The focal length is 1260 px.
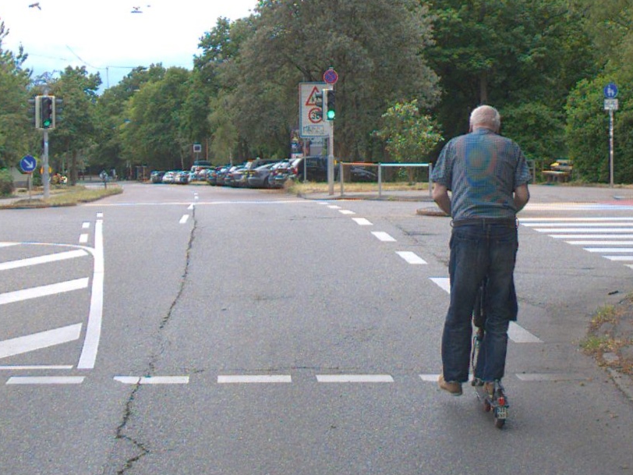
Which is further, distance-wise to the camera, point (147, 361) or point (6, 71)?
point (6, 71)

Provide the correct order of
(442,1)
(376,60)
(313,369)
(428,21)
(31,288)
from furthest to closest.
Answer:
(442,1), (428,21), (376,60), (31,288), (313,369)

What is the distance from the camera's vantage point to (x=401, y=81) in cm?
4616

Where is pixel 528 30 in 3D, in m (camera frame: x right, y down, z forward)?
(9.51, -8.85, 55.66)

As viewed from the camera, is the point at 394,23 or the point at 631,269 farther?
the point at 394,23

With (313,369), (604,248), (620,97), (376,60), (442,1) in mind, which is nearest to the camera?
(313,369)

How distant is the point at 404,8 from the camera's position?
4848cm

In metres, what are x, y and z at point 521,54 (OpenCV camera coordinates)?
(9.06, -7.66, 54.90)

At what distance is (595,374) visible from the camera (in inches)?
350

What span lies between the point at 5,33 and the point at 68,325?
4899cm

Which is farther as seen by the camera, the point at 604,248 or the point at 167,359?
the point at 604,248

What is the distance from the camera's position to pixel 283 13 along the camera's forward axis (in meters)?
46.8

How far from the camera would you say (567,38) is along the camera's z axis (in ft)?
205

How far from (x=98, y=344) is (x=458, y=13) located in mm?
46094

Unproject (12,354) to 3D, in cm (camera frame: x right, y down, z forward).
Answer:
(-230, 84, 970)

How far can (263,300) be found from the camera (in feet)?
42.5

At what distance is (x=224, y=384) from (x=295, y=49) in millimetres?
40408

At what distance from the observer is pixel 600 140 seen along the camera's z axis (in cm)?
4131

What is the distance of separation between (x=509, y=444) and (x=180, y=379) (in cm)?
265

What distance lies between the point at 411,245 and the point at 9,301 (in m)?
7.40

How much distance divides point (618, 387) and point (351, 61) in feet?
121

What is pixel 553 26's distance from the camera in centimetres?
5528

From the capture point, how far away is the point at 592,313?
12.1 metres
